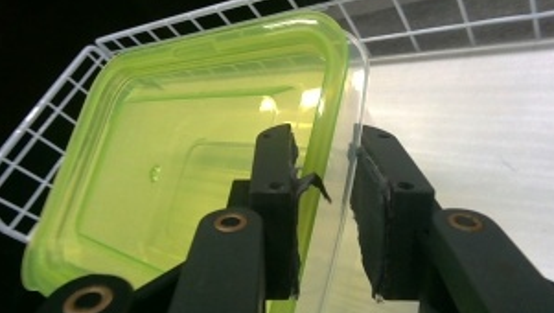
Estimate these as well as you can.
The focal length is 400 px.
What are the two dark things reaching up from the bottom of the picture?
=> They are the fingers of the gripper.
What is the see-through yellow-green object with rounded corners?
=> It looks like a rectangular plastic container.
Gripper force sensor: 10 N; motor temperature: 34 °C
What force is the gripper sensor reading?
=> 10 N
What's the distance from my viewpoint to the spot near x=543, y=144?
=> 13.1 centimetres
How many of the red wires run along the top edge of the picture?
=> The wires are white, not red.
Checking: how far is the spot at x=488, y=179 from the spot near x=543, y=144?
=> 2.1 centimetres
In this image, is the spot at x=2, y=216 over 300 centimetres away from the camera?
=> no
